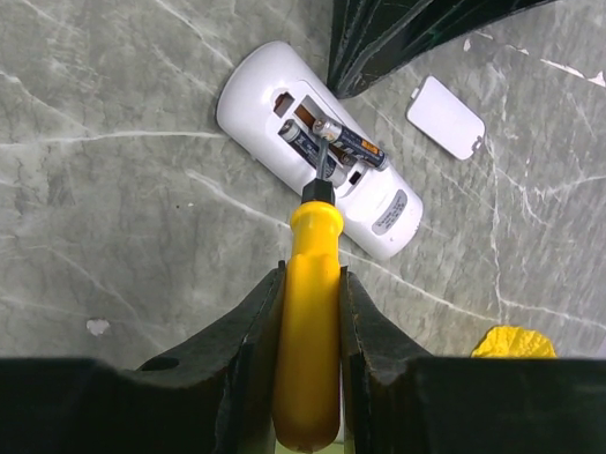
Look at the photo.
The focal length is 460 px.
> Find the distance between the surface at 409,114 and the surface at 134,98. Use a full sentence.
Measured in 3D, the distance from the surface at 409,114 to the surface at 134,98 is 0.145 m.
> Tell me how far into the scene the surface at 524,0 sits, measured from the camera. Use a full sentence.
Relative to the camera, the surface at 524,0 sits at a depth of 0.189 m.
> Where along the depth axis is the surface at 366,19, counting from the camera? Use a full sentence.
Relative to the camera, the surface at 366,19 sits at a depth of 0.183 m.
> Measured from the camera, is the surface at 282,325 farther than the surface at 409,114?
no
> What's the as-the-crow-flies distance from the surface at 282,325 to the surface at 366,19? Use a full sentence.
In the real scene, the surface at 282,325 and the surface at 366,19 are separated by 0.129 m, point to point.
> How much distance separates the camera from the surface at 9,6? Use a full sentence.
The surface at 9,6 lies at roughly 0.150 m from the camera.
